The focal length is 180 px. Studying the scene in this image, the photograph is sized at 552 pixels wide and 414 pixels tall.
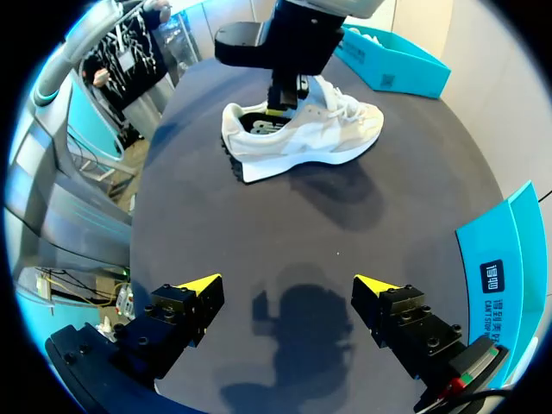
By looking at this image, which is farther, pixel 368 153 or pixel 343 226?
pixel 368 153

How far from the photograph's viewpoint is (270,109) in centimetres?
23.2

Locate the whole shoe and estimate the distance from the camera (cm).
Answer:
(302, 139), 23.6 cm

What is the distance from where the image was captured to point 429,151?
0.30m

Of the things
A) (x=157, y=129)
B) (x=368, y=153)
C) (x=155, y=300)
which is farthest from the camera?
(x=157, y=129)

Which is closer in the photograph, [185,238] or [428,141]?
[185,238]

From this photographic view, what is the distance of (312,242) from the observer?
25.4cm

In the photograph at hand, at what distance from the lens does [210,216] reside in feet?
0.93

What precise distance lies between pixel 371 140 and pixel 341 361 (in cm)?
35.7

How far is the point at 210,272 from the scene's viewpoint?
249mm

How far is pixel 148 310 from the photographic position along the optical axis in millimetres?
57

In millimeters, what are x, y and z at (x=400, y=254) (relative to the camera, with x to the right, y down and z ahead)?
(172, 65, 234)

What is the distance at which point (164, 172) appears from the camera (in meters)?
0.33

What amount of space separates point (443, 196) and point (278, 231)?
0.33 meters

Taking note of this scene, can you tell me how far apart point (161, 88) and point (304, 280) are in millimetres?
1237

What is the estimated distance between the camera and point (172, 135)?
37.5 centimetres

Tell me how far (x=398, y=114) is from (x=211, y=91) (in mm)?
534

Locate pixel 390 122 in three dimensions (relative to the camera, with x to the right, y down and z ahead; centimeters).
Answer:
(23.2, -20.3, 33.0)
